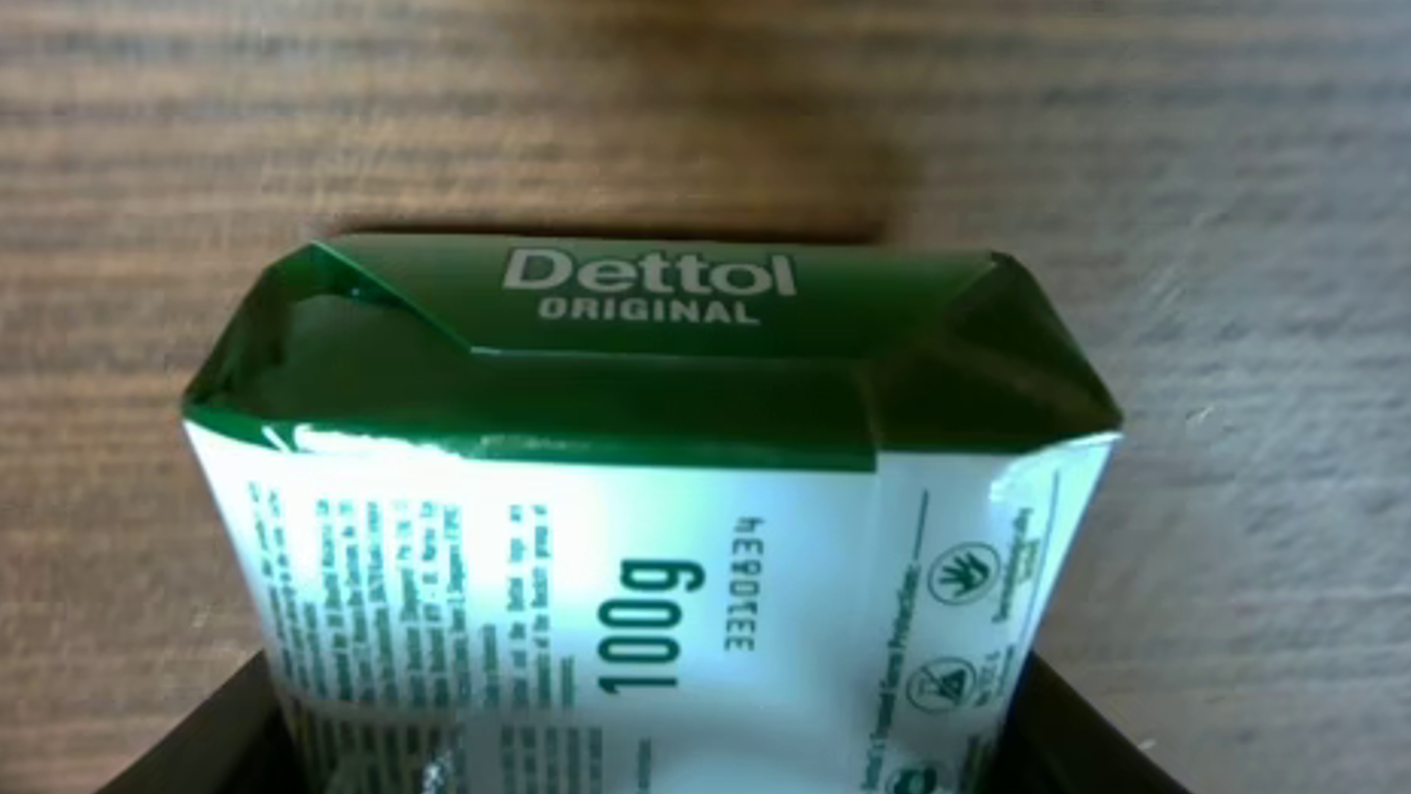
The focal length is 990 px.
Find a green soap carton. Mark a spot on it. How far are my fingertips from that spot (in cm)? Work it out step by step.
Where the fingertips would meet: at (641, 625), depth ≈ 9.5 cm
Green soap carton: at (655, 488), depth ≈ 5.6 cm
Ahead = object depth − fingertip depth = 5.6 − 9.5 = -3.9 cm
Right of the fingertips ≈ 0.1 cm
Down from the fingertips ≈ -2.2 cm
Distance = √(ahead² + right² + down²) = √((-3.9)² + 0.1² + (-2.2)²) = 4.5 cm
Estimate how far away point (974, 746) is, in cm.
6.8
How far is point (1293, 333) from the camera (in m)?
0.090
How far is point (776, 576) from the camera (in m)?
0.059
